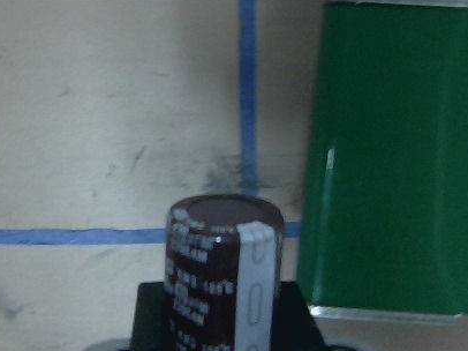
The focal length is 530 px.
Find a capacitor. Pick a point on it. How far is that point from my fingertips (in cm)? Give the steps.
Where the fingertips would meet: pixel (216, 314), depth ≈ 16.0 cm
Capacitor: pixel (224, 237), depth ≈ 12.9 cm
Forward = object depth − fingertip depth = 12.9 − 16.0 = -3.1 cm
Right of the fingertips ≈ 0.0 cm
Down from the fingertips ≈ -3.0 cm
Distance = √(forward² + right² + down²) = √((-3.1)² + 0.0² + (-3.0)²) = 4.3 cm
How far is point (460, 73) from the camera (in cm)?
24.9
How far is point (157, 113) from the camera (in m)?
0.33
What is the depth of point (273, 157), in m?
0.33
